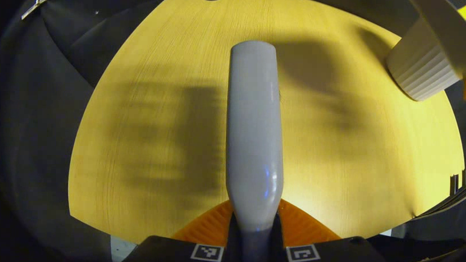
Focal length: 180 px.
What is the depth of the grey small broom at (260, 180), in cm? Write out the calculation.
Real span ~ 3.4 cm
Edge pixels: (226, 180), (283, 180)
Span in pixels = 283 - 226 = 57 px
Distance from the camera = focal length * real span / span in pixels = 180 * 3.4 / 57 = 10.7 cm
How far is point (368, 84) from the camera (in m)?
0.343
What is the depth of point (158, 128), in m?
0.231
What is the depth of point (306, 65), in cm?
33.2
